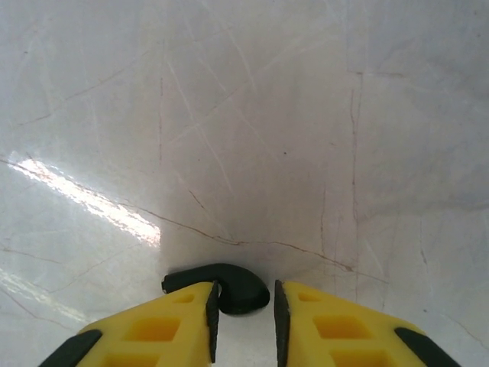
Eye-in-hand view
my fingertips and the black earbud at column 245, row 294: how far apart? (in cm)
0.3 cm.
